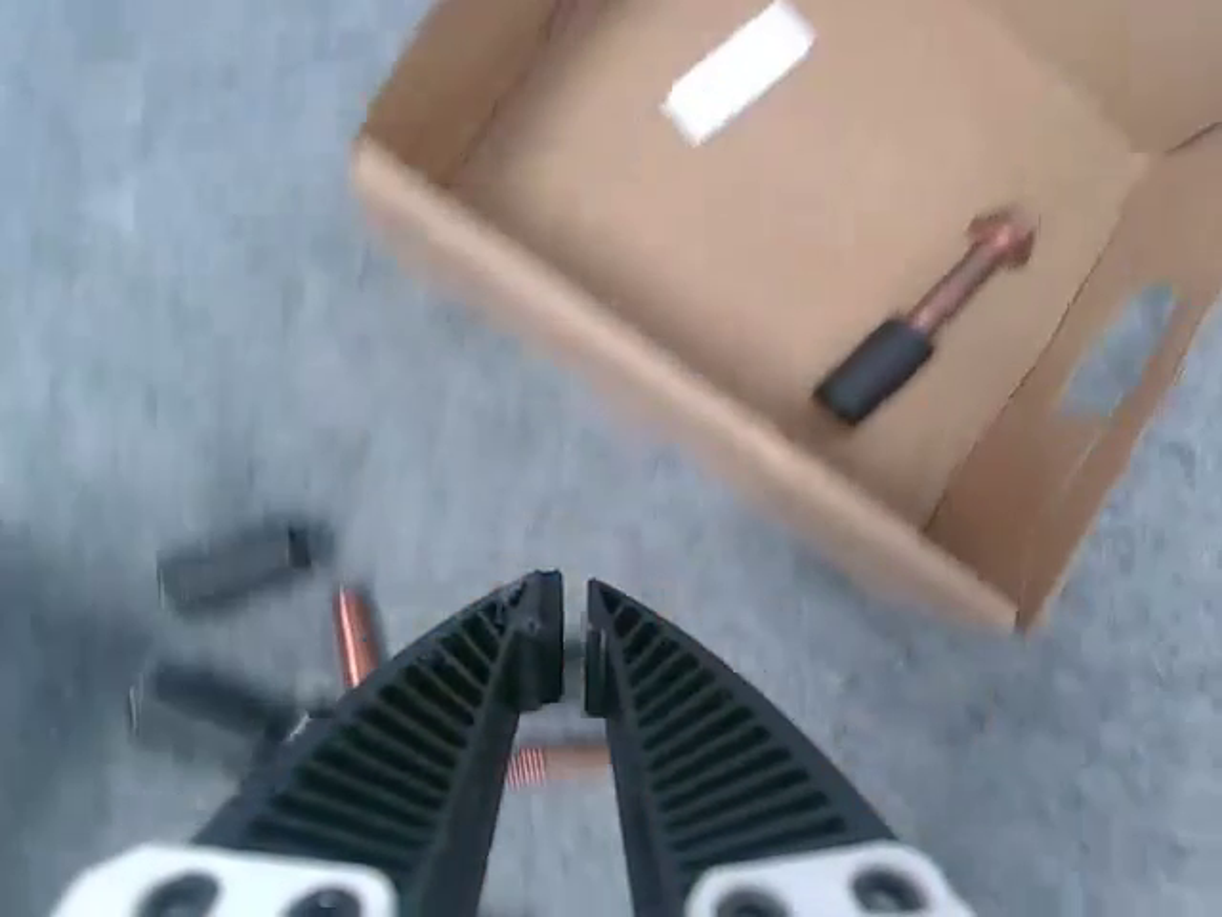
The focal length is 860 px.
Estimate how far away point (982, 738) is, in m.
0.268
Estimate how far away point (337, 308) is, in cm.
24.7
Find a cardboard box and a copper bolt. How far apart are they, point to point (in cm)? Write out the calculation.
Cardboard box: pixel (707, 276), depth: about 26.1 cm
Copper bolt: pixel (1003, 234), depth: about 26.2 cm
Gap across the image: about 9.0 cm
Depth gap = 26.2 - 26.1 = 0.1 cm
Distance = sqrt(gap across the image^2 + depth gap^2) = sqrt(9.0^2 + 0.1^2) = 9.0 cm
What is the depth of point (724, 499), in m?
0.259
